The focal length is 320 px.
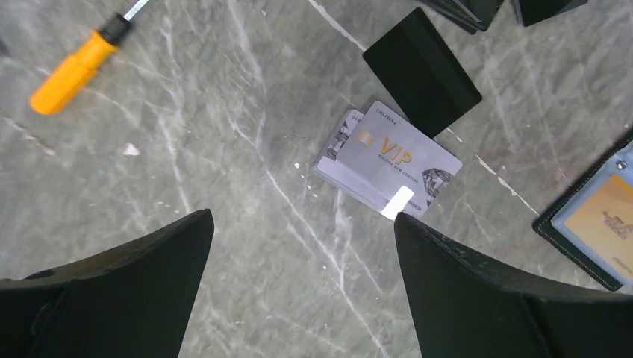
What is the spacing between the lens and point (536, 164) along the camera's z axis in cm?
25.9

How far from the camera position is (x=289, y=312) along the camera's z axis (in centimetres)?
30.1

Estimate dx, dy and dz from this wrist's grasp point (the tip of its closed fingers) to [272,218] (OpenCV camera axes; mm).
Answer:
(-31, 15, 127)

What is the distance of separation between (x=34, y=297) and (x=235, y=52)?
0.723 ft

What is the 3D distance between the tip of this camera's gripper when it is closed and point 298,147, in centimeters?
11.9

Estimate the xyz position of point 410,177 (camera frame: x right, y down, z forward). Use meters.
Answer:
(0.075, -0.002, 0.254)

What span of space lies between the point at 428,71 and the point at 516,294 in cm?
21.4

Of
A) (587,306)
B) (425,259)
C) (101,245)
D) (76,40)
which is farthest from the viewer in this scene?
(101,245)

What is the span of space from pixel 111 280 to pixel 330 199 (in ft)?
0.670

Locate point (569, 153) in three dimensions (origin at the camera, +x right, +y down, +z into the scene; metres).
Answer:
(0.204, -0.022, 0.256)

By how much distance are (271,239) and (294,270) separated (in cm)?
3.6

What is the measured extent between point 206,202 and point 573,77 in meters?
0.305

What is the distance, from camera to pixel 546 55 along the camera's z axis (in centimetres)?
23.7

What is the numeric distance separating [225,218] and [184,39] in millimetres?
145

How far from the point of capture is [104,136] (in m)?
0.260

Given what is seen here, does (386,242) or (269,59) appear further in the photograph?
(386,242)

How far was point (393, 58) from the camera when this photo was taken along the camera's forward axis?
0.240 meters

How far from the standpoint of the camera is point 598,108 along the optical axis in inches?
9.70

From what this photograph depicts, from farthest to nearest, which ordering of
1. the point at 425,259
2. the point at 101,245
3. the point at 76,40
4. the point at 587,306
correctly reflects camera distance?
1. the point at 101,245
2. the point at 76,40
3. the point at 425,259
4. the point at 587,306

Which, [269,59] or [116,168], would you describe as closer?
[269,59]

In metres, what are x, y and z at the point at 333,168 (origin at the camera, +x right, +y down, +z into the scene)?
(0.014, -0.010, 0.254)

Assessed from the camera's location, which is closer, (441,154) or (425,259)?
(425,259)

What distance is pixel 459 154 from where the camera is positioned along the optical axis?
0.847 ft

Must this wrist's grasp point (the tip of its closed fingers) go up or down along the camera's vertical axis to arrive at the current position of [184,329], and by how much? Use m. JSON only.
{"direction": "down", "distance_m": 0.038}

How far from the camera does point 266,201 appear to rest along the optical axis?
27.2 cm

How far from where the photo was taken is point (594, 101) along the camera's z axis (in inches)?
9.65

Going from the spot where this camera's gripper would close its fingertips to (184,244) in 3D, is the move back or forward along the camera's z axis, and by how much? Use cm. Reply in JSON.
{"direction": "back", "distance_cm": 3.2}
